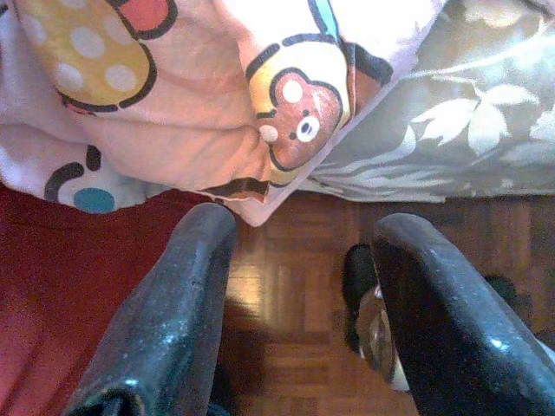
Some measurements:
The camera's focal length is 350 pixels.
How far is the spot at pixel column 262, row 114 from me, looking through this camera? (in mm)
Answer: It's 176 millimetres away.
Which is farther out, the spot at pixel column 200, row 43 or the spot at pixel column 525, row 240?
Answer: I'd go with the spot at pixel column 525, row 240.
In terms of distance from the camera, by what margin does the spot at pixel column 542, row 133 exceed the spot at pixel column 281, row 73? (in mm)
Answer: My estimate is 120 millimetres.
Looking at this photo, what's the depth of the spot at pixel column 244, row 249? (in mm)
Answer: Its depth is about 680 millimetres.
What's the depth to the spot at pixel column 330, row 261? (in mm)
Answer: Maybe 686 millimetres.
How far is the spot at pixel column 244, row 249 located from the spot at pixel column 525, row 240? (in mm)
Answer: Looks like 566 millimetres.
